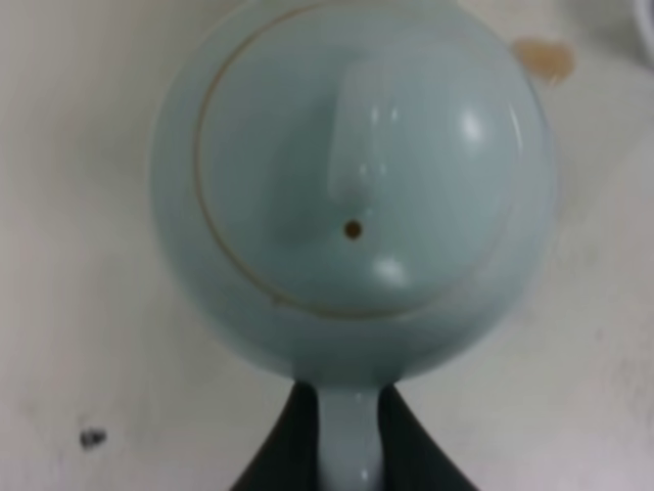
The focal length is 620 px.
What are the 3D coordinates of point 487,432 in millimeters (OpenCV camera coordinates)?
(54, 64, 218)

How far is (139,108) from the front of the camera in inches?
9.18

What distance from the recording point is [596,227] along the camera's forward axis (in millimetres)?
210

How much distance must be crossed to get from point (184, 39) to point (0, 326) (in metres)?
0.132

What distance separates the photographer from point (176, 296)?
233mm

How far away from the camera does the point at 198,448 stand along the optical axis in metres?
0.234

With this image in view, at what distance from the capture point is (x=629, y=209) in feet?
0.684

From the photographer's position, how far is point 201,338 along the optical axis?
0.232 m

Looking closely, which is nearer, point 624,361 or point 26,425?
point 624,361

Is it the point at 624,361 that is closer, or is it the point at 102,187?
the point at 624,361

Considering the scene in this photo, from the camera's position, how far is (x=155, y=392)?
0.773ft

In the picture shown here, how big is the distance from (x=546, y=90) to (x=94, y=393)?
19.8 centimetres

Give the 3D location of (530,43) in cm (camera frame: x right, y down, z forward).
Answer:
(6.7, -7.0, 21.2)

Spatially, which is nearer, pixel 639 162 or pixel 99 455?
pixel 639 162

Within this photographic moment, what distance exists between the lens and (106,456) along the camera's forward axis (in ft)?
0.785

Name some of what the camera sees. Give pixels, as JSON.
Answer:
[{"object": "teapot", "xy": [353, 184]}]

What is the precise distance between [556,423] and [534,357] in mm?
24

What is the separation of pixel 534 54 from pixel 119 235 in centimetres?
16.3
